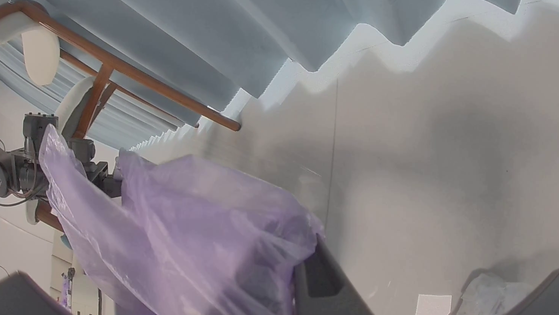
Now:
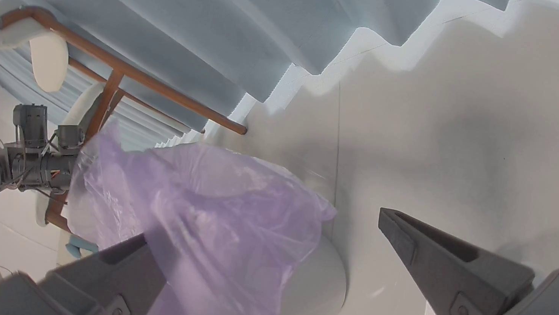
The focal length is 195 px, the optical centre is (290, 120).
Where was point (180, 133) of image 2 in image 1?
[174, 127]
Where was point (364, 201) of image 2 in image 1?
[359, 203]
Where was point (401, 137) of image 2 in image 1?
[400, 141]
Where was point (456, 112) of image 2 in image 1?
[457, 117]
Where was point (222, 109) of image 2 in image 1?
[215, 104]
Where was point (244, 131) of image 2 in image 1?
[238, 127]
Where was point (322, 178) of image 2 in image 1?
[318, 179]
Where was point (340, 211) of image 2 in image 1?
[335, 214]
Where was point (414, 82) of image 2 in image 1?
[415, 84]
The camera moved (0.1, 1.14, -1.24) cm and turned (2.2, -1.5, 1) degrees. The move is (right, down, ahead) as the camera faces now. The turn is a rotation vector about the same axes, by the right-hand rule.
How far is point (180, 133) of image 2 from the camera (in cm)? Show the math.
Match in image 1: (174, 127)
Lens distortion: too large to triangulate
Depth by eye: about 91.4 cm
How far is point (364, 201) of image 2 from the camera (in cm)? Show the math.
Match in image 1: (359, 203)
Lens distortion: too large to triangulate
Depth by eye: about 27.1 cm
